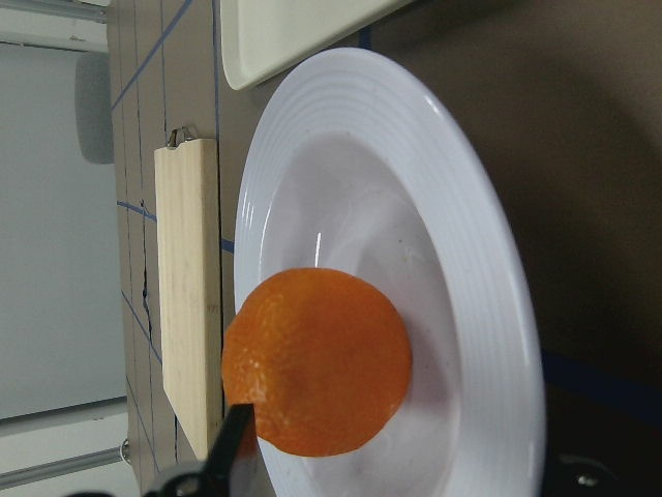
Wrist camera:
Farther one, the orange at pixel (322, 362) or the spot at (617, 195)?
The orange at pixel (322, 362).

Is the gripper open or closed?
It appears open

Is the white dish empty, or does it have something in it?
The white dish has an orange fruit in it.

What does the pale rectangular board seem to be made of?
Light-coloured wood

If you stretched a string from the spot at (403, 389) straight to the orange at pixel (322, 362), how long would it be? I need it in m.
0.039m.

